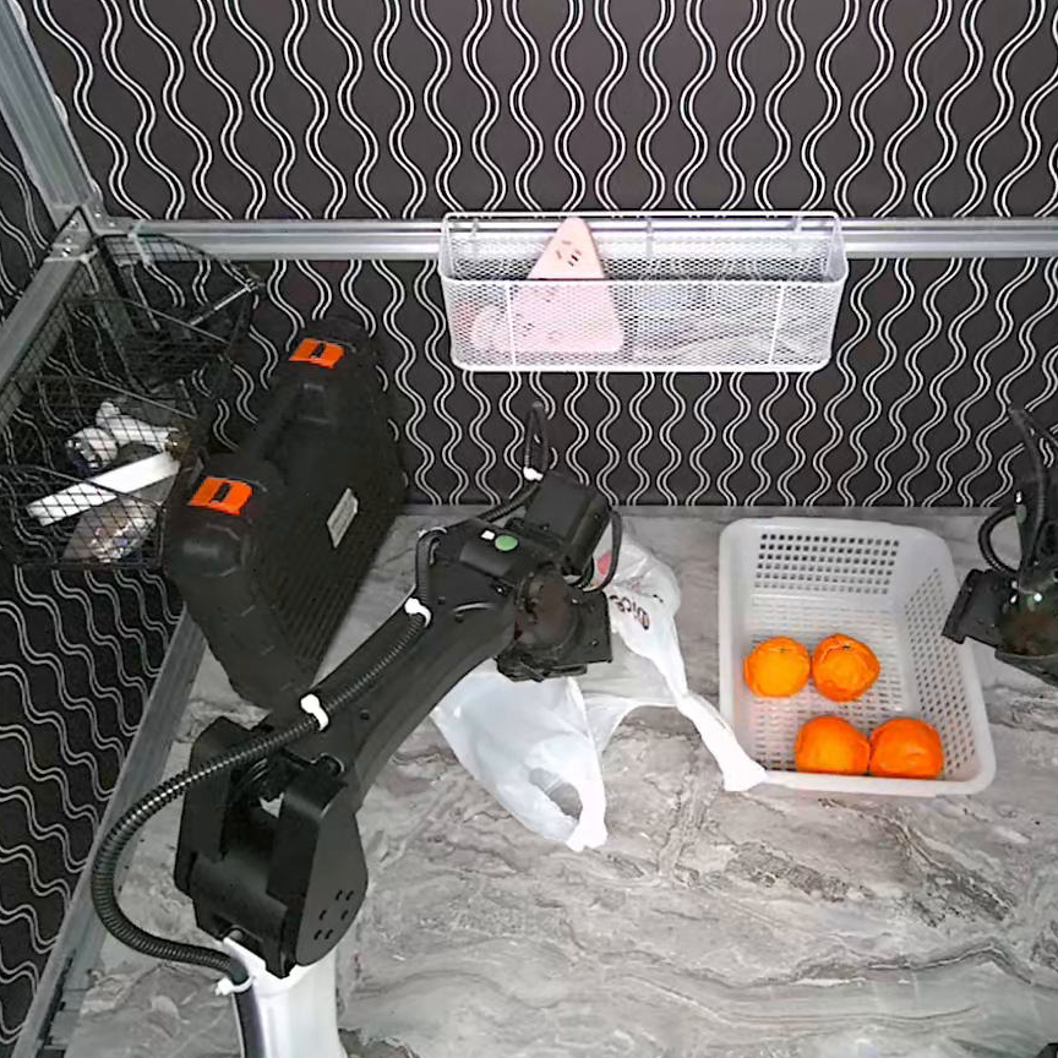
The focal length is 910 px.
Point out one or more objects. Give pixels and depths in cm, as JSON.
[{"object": "black tool case", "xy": [273, 550], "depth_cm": 89.8}, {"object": "pink triangle item", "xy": [566, 305], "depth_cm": 88.0}, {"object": "white rolls in wire basket", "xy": [125, 464], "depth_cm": 76.4}]
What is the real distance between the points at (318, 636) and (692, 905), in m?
0.506
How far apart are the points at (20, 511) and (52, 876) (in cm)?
38.3
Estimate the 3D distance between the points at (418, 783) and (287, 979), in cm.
44.1
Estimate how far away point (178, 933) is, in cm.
88.2
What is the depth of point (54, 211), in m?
0.911
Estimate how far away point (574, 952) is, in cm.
86.9
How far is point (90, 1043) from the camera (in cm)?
82.4
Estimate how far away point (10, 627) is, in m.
0.842
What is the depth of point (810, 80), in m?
0.858
